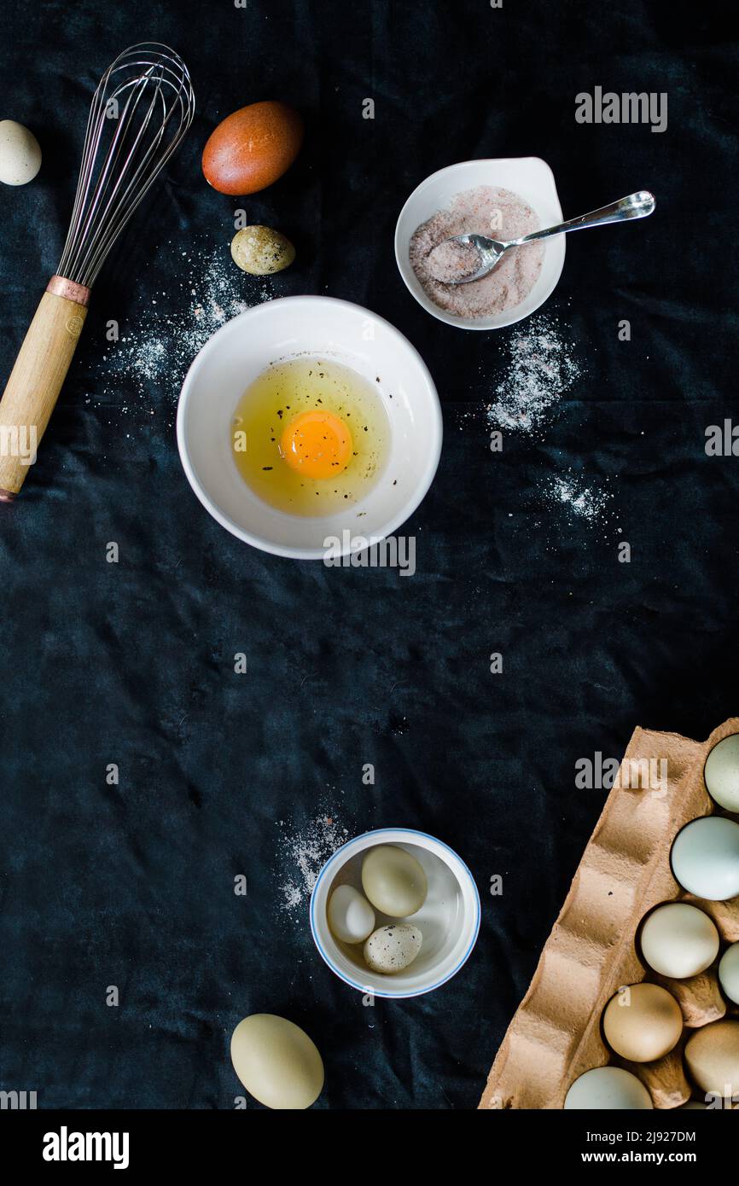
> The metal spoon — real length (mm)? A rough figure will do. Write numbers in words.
one hundred twenty-seven millimetres
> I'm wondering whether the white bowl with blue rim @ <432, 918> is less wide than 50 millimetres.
no
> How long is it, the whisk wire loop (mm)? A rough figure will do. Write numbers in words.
one hundred forty-seven millimetres
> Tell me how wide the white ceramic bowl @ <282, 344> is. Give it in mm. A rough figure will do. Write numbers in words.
one hundred forty-three millimetres
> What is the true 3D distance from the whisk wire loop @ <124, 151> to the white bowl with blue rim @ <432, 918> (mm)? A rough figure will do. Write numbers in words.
four hundred seventy-six millimetres
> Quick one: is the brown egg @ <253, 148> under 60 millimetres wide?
yes
